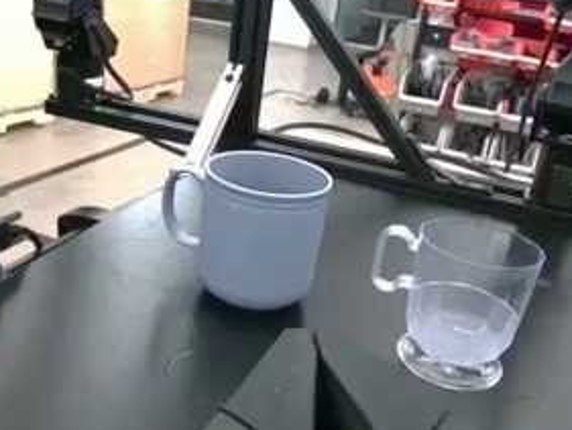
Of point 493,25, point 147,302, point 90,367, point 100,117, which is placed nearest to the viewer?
point 90,367

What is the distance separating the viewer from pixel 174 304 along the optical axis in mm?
449

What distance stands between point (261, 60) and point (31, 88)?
2756 mm

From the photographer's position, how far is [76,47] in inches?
32.64

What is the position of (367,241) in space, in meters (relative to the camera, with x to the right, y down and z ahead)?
(0.071, 0.024, 0.600)

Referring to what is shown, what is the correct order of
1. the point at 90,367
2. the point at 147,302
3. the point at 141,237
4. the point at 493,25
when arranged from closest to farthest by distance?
1. the point at 90,367
2. the point at 147,302
3. the point at 141,237
4. the point at 493,25

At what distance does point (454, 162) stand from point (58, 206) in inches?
84.72

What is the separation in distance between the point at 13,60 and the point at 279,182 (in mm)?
2964

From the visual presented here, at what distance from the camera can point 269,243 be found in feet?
1.387

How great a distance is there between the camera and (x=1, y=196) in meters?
2.680

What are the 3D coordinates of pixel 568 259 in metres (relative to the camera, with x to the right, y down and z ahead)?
(0.257, 0.041, 0.621)

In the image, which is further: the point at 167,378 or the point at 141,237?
the point at 141,237

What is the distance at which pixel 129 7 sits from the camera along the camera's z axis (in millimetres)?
3432

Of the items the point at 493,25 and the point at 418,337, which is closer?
the point at 418,337

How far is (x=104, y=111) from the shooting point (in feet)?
2.793

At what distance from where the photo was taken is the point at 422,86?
2.243m

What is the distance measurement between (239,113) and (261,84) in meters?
0.042

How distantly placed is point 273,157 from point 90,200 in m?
2.429

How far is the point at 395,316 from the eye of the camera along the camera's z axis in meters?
0.477

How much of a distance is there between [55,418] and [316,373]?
0.284m

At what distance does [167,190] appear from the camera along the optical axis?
1.597 ft

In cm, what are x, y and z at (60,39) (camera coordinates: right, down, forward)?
(-28.5, -22.0, 82.7)

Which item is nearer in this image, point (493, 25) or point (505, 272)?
point (505, 272)
